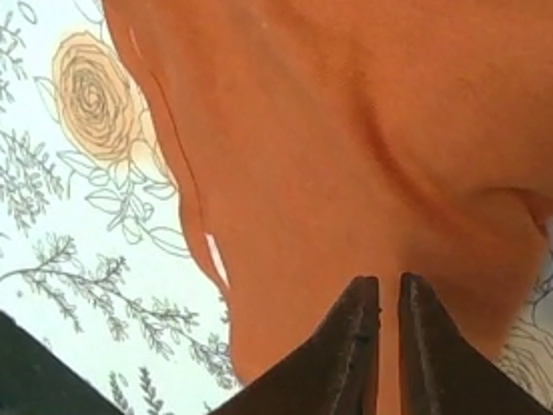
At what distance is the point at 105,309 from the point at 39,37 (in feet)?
0.30

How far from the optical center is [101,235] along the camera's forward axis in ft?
0.88

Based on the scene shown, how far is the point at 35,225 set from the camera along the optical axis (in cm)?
29.1

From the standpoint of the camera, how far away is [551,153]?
0.475ft

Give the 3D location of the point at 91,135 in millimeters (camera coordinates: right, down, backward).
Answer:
(-56, -22, -252)

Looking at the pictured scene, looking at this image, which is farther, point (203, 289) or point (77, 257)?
point (77, 257)

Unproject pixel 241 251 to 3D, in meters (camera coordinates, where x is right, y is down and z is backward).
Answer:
(-0.009, 0.011, -0.210)

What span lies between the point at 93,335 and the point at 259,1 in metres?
0.16

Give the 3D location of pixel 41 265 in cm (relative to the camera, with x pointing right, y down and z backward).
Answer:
(-8.3, 2.1, -29.8)

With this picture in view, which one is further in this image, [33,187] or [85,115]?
[33,187]

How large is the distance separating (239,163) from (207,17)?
36mm

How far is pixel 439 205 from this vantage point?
160 millimetres

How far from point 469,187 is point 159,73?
9.5cm

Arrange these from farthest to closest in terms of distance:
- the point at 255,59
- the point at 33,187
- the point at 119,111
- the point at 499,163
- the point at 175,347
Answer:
the point at 33,187, the point at 175,347, the point at 119,111, the point at 255,59, the point at 499,163

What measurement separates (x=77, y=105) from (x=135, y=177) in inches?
1.17

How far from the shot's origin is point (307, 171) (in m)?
0.18

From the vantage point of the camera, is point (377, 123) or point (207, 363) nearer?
point (377, 123)

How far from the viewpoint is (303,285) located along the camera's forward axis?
7.75 inches

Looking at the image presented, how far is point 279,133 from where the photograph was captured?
0.19 meters

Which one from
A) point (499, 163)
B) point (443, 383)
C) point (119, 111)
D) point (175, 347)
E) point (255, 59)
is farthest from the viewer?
point (175, 347)

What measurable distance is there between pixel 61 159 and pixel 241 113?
0.312 ft

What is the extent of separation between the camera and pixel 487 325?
0.546 feet

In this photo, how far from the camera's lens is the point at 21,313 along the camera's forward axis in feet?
1.05
